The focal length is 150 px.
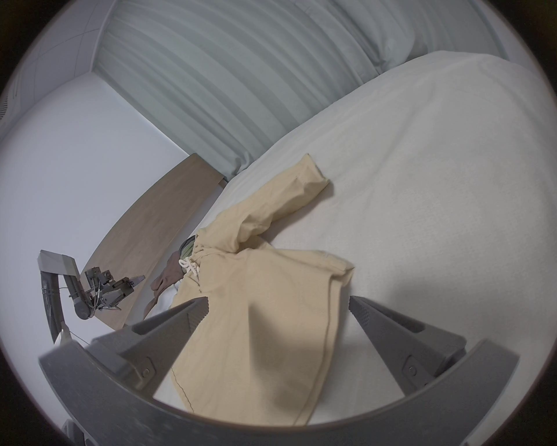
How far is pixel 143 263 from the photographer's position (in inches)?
29.29

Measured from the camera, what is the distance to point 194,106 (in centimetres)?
93.4

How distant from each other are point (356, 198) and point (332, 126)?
37.1cm

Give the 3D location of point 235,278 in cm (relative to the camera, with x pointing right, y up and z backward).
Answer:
(-6.3, -8.1, -21.1)

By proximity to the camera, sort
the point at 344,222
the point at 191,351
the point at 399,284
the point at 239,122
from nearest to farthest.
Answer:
the point at 399,284, the point at 344,222, the point at 191,351, the point at 239,122

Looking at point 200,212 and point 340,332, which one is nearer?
point 340,332

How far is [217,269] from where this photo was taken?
0.260m

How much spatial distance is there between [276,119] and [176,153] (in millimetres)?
989

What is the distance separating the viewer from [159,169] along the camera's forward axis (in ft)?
3.439

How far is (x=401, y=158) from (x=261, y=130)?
1135 millimetres

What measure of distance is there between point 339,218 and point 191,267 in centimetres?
37.6

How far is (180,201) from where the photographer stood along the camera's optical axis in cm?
106.3

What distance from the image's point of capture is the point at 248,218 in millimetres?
169

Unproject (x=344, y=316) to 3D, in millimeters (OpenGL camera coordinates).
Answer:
(42, -59, -81)

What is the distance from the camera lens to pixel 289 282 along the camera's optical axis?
11.4 centimetres

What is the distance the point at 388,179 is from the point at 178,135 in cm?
160.1

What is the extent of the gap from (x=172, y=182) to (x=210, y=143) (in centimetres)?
47.1

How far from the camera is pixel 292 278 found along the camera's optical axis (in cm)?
11.4

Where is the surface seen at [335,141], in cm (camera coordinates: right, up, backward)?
(12.2, 17.1, -28.0)

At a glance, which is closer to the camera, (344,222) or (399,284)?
(399,284)

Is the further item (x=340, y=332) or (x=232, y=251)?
(x=232, y=251)

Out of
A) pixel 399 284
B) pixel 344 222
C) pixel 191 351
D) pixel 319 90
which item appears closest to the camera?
pixel 399 284

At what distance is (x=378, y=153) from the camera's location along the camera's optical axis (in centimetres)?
15.6
